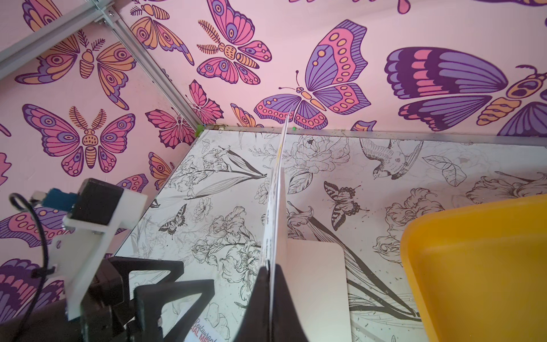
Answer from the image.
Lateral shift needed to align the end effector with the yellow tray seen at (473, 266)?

right 10.3 inches

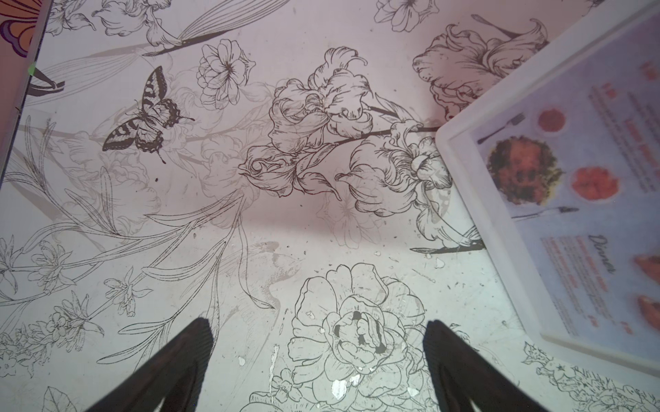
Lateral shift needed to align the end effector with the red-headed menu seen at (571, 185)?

right 5.2 inches

